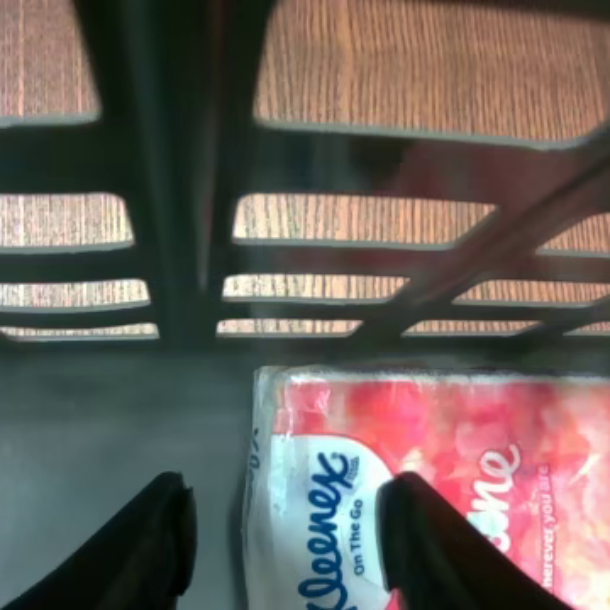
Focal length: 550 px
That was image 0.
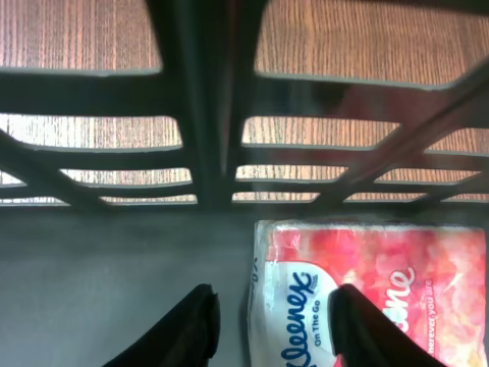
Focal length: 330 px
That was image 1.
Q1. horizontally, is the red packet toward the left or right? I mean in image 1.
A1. Right

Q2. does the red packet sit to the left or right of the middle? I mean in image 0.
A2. Right

